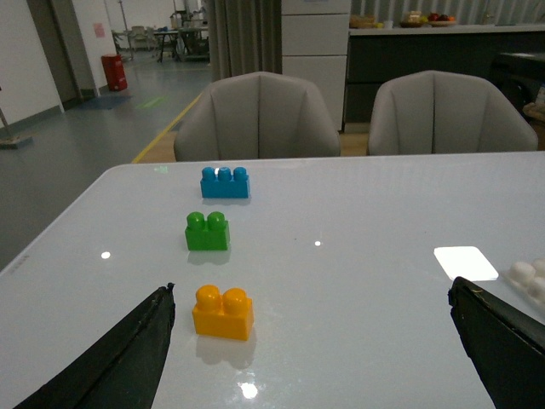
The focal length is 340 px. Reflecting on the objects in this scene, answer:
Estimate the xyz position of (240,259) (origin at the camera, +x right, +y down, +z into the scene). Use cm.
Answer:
(-5.0, 7.8, 53.5)

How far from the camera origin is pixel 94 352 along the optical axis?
7.2 cm

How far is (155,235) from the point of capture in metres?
0.60

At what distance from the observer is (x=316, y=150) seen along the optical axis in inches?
38.18

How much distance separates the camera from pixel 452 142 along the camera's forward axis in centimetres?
103.6

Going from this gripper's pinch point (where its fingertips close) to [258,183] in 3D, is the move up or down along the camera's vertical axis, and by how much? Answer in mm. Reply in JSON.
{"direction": "up", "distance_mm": 80}

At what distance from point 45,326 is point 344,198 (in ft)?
1.79

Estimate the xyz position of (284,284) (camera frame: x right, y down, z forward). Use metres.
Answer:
(0.018, 0.106, 0.483)

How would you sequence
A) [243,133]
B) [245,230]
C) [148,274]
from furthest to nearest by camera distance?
[243,133]
[245,230]
[148,274]

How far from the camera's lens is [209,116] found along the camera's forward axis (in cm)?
100.8

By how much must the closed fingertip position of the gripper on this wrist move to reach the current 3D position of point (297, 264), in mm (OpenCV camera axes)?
(30, 63, 419)

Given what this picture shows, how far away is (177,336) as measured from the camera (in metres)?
0.41

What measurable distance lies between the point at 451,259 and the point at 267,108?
68.9cm

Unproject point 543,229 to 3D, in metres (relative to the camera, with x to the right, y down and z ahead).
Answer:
(0.465, 0.034, 0.576)

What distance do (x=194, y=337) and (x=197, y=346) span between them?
0.045 ft

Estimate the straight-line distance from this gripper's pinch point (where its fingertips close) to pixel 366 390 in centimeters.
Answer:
30.4

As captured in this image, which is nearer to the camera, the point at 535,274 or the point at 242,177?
the point at 535,274

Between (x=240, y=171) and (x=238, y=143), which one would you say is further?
(x=238, y=143)

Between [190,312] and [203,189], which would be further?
[203,189]

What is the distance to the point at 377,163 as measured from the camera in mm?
867

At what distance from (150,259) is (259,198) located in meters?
0.26

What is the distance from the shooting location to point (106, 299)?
0.47m

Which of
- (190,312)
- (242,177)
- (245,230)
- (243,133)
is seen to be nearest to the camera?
(190,312)

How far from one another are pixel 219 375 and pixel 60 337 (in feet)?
0.70

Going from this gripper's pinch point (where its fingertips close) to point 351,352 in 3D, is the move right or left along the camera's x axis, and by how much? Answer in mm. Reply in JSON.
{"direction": "right", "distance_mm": 81}

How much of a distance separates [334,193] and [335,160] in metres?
0.20

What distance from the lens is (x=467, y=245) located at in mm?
545
